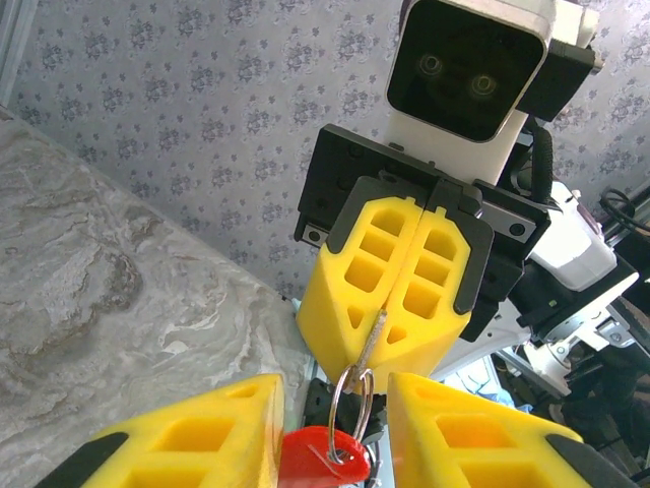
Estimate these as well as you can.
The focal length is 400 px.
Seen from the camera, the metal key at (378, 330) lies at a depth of 11.1 centimetres.
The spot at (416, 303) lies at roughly 12.6 centimetres from the camera.
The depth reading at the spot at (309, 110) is 68.7 centimetres.
